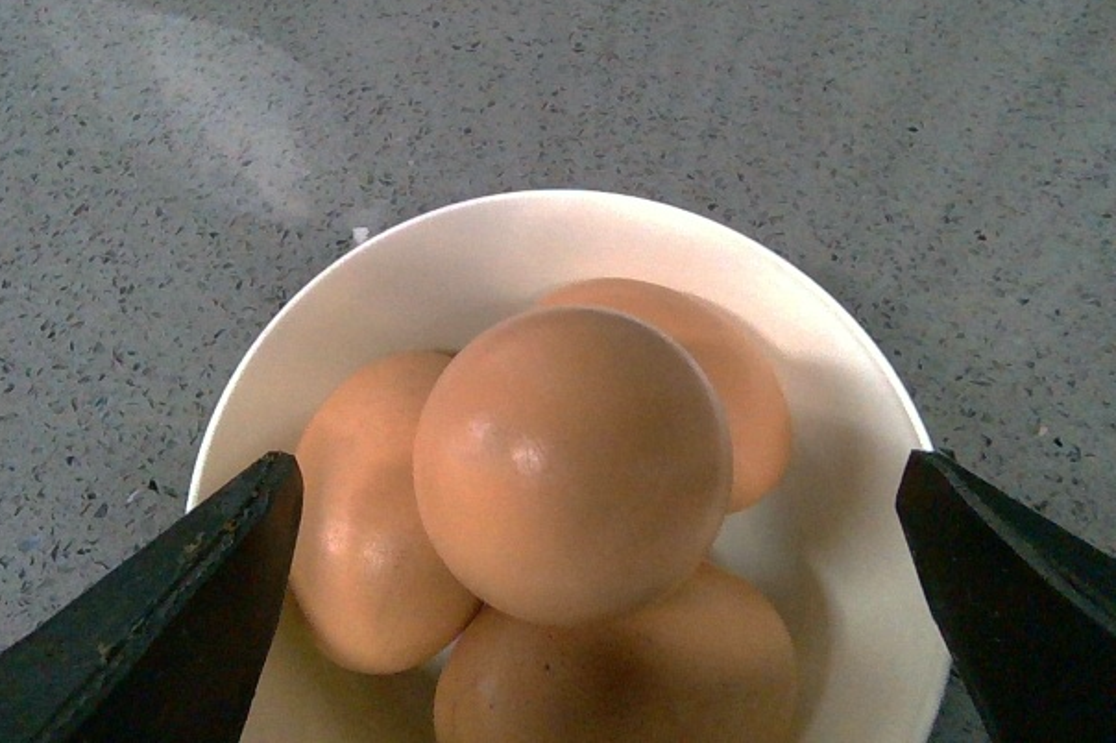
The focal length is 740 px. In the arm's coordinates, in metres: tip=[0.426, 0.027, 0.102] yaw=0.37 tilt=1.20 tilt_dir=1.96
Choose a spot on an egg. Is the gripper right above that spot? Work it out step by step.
Egg: at (383, 605)
Spot straight below the gripper: (584, 473)
Error right in the image ≈ -0.031 m
Error up in the image ≈ -0.011 m
Image right, in the arm's axes = (cos(yaw), sin(yaw)) = (cos(0.37), sin(0.37)) = (0.932, 0.362)
Image up, in the arm's axes = (-sin(yaw), cos(yaw)) = (-0.362, 0.932)
Move = error right * image right + error up * image up = -0.031 * (0.932, 0.362) + (-0.011) * (-0.362, 0.932) = (-0.025, -0.021) m
Goal = tip + move = (0.426, 0.027) + (-0.025, -0.021) = (0.401, 0.006) m
Length of the move = sqrt((-0.025)^2 + (-0.021)^2) = 0.033 m
Lined up (within 0.02 m)? 0.033 >= 0.02, so no
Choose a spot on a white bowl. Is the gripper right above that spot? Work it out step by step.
White bowl: at (823, 548)
Spot straight below the gripper: (584, 473)
Error right in the image ≈ 0.043 m
Error up in the image ≈ 0.003 m
Image right, in the arm's axes = (cos(yaw), sin(yaw)) = (cos(0.37), sin(0.37)) = (0.932, 0.362)
Image up, in the arm's axes = (-sin(yaw), cos(yaw)) = (-0.362, 0.932)
Move = error right * image right + error up * image up = 0.043 * (0.932, 0.362) + 0.003 * (-0.362, 0.932) = (0.039, 0.018) m
Goal = tip + move = (0.426, 0.027) + (0.039, 0.018) = (0.465, 0.045) m
Length of the move = sqrt(0.039^2 + 0.018^2) = 0.043 m
Lined up (within 0.02 m)? 0.043 >= 0.02, so no
